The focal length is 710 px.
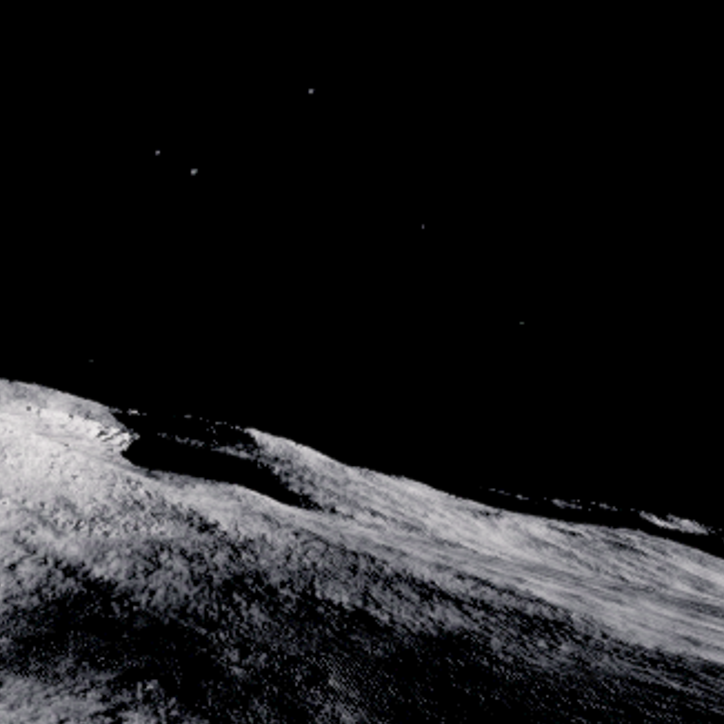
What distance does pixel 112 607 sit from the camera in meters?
53.5

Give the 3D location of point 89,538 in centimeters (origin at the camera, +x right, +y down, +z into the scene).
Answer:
(-2816, 1857, 6886)

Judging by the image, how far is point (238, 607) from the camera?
58908mm

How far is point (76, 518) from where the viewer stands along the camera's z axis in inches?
2900

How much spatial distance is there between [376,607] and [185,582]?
1853cm

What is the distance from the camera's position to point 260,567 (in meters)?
74.2

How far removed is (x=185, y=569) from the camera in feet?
220

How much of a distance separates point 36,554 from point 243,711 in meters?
34.0

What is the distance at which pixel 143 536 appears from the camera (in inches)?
2953

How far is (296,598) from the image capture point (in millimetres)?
64930

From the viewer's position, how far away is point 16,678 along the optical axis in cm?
3593

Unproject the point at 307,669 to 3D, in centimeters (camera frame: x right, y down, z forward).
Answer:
(-377, 2089, 4514)

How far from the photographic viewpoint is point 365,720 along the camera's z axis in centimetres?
3703

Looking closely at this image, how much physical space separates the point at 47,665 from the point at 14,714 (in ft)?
33.7

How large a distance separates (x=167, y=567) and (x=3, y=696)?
34508 mm

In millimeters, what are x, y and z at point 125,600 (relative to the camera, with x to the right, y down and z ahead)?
(-19856, 20226, 55470)
